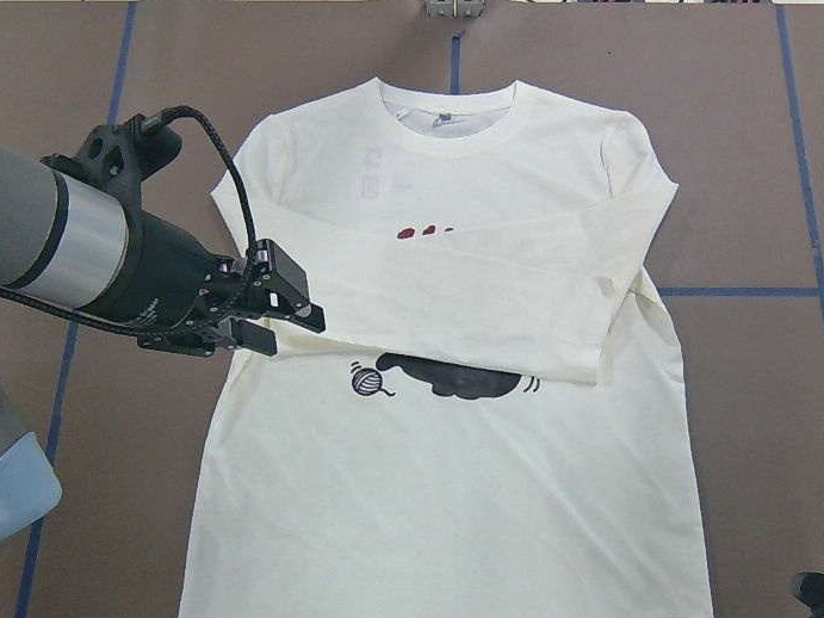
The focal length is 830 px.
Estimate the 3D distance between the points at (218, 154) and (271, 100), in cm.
9.1
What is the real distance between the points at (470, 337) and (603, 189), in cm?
23.8
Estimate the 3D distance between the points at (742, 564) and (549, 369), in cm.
26.7
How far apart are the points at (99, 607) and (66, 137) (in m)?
0.546
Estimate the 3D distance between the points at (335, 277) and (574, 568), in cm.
39.0
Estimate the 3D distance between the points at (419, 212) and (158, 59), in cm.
37.4
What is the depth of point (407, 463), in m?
0.829
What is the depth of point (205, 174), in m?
0.944
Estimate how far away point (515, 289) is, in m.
0.895
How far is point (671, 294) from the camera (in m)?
0.895
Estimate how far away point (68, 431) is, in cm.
83.6
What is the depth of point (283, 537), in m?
0.802
